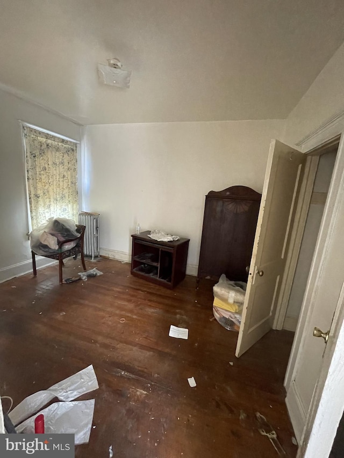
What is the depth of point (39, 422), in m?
0.793
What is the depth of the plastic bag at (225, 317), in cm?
202.7
